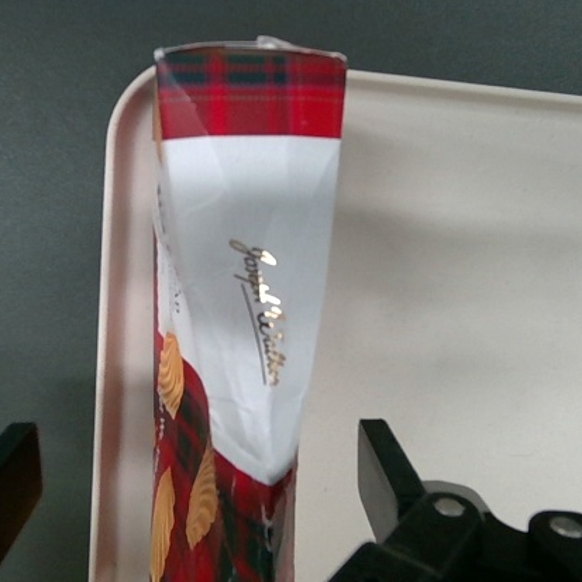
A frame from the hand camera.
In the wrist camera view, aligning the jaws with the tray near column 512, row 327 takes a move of 0.140 metres to the right and 0.003 metres up.
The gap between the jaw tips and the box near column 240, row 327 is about 0.064 metres.
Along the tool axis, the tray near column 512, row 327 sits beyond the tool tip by 0.087 metres.
